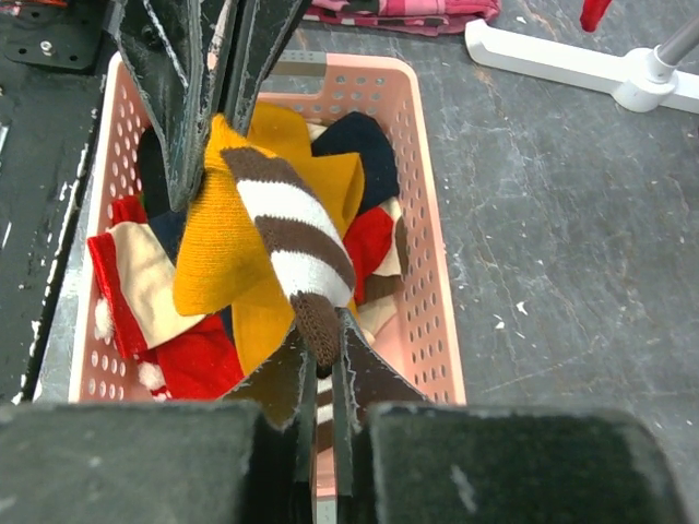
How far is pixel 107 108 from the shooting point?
291 millimetres

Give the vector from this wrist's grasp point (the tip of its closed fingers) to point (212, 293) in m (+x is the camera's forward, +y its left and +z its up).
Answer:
(0.005, 0.038, 0.007)

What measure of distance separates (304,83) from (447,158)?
0.15m

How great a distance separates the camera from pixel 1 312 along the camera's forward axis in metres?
0.32

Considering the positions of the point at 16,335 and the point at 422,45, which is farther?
the point at 422,45

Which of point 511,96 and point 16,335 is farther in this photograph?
point 511,96

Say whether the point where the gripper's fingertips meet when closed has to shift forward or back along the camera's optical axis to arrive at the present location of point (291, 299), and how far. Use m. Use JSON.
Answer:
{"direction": "back", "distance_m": 0.042}

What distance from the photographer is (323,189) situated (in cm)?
32.3

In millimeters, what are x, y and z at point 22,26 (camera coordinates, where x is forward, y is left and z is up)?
(384, 276, 198)

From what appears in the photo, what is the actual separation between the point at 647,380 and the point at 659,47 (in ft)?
1.01

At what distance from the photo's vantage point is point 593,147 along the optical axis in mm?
457

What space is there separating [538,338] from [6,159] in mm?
439

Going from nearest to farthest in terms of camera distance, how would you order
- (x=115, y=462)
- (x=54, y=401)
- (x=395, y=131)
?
1. (x=115, y=462)
2. (x=54, y=401)
3. (x=395, y=131)

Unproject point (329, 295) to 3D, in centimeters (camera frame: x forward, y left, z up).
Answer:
(11.8, 0.5, -0.8)

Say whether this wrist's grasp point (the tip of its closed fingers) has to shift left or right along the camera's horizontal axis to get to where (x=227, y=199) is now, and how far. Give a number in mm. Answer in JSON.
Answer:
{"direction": "left", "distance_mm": 28}

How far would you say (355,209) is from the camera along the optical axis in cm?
33.2

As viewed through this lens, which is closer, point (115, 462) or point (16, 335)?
point (115, 462)

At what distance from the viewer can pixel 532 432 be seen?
34 millimetres

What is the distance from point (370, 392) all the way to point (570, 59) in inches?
19.30

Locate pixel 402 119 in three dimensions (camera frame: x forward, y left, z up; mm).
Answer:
(354, -39, 106)

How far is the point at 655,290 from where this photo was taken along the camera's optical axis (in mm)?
414

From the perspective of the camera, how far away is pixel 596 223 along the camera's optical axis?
42.8cm

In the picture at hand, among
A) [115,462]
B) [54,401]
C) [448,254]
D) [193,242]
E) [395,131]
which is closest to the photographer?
[115,462]

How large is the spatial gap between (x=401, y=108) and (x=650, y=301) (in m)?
0.27

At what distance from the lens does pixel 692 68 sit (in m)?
0.52

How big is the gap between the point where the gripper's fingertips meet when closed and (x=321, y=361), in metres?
0.05

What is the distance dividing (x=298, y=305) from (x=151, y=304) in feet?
0.69
